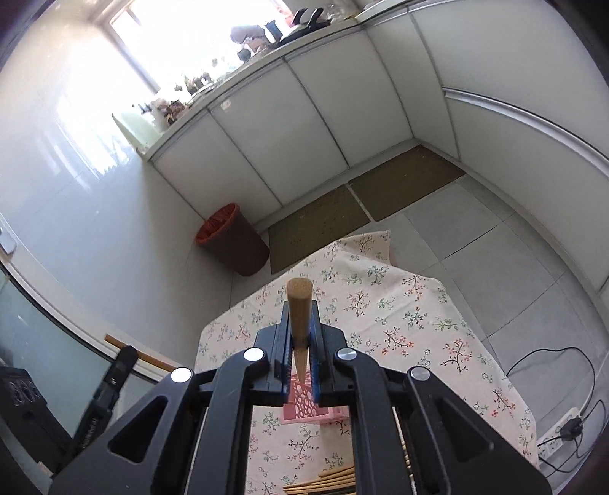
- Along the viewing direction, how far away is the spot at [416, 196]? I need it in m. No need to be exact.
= 0.88
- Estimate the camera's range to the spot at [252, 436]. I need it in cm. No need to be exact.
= 34
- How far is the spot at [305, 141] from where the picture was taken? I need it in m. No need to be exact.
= 1.00
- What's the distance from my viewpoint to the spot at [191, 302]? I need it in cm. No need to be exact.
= 84
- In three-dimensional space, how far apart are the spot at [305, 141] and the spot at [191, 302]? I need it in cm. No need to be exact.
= 86
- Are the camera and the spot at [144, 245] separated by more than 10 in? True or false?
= True
